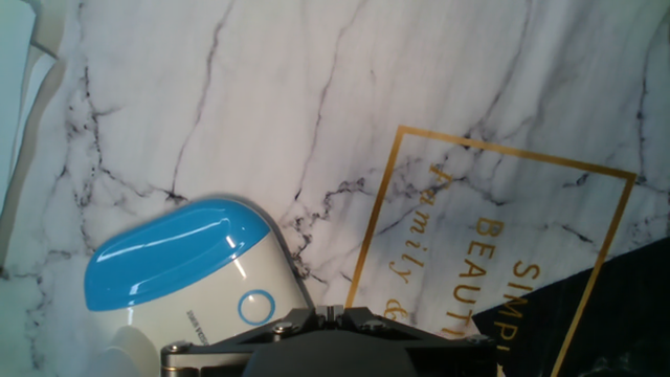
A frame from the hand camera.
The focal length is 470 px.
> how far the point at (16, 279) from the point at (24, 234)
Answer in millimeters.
Around 40 mm.
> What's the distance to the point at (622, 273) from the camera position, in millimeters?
Around 355 mm.
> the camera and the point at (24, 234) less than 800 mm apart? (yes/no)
Yes.
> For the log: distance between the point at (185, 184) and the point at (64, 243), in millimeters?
Around 113 mm.
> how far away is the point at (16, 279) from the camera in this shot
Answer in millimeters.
Around 390 mm.
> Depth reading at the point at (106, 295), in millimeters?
Around 355 mm.
